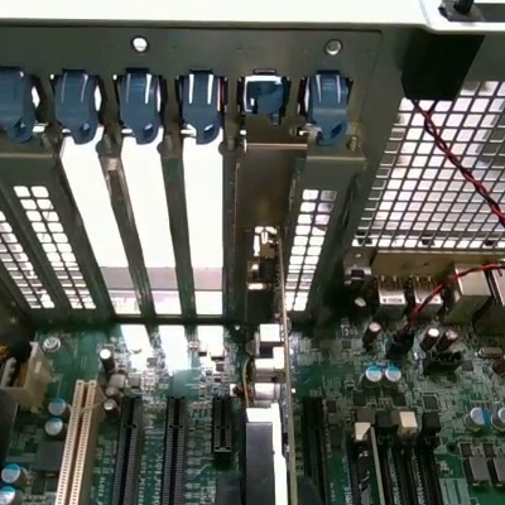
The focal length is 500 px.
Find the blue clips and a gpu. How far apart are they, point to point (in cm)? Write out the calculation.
Blue clips: pixel (142, 100), depth ~ 15.5 cm
Gpu: pixel (263, 485), depth ~ 14.0 cm
Gap across the image ~ 12.1 cm
Depth gap = 15.5 - 14.0 = 1.5 cm
Straight-line distance = sqrt(gap across the image**2 + depth gap**2) = sqrt(12.1**2 + 1.5**2) = 12.2 cm
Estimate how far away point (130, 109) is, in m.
0.16
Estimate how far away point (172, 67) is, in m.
0.15
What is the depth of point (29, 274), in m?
0.22
